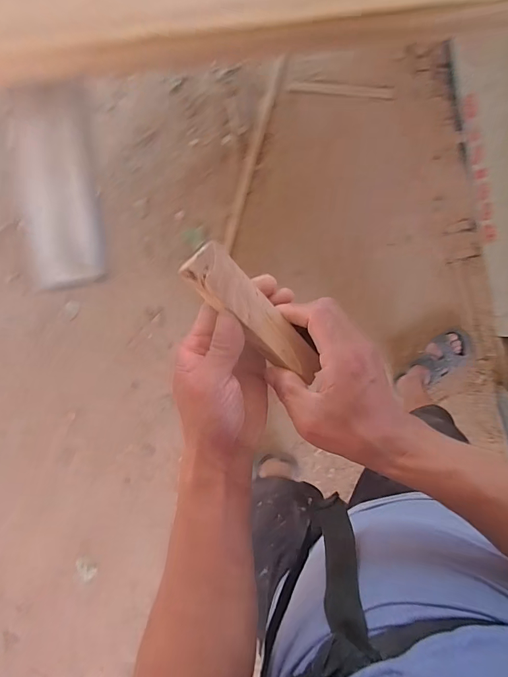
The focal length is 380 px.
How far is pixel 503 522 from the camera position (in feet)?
0.942

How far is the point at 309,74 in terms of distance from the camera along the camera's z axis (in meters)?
1.211

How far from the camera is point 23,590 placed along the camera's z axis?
1.415m

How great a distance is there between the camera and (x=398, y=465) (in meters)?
0.287

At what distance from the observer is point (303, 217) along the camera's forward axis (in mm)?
1313

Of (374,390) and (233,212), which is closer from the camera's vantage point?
(374,390)

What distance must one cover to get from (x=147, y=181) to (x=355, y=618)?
1.344 meters

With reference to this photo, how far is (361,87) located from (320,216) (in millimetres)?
403

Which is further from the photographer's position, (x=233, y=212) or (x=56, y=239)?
(x=233, y=212)

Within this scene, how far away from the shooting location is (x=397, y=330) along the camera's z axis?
131.6cm

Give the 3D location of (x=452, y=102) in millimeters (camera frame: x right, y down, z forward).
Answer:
(605, -718, 1169)

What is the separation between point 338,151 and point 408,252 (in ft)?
1.337

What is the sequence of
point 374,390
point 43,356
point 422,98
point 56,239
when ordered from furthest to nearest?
point 43,356 > point 422,98 > point 56,239 > point 374,390

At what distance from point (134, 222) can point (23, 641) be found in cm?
151.6

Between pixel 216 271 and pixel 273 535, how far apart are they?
0.533 meters

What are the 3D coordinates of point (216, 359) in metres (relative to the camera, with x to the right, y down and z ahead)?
(-0.029, 0.016, 0.293)

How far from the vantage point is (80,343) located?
1333 mm

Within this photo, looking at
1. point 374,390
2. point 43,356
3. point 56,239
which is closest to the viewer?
point 374,390

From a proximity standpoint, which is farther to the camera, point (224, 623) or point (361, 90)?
point (361, 90)

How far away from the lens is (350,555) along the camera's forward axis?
331 millimetres

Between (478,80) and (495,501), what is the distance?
120.2 centimetres

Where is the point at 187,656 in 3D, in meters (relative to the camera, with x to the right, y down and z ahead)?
(-0.048, 0.231, 0.279)

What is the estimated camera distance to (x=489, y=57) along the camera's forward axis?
3.213 feet
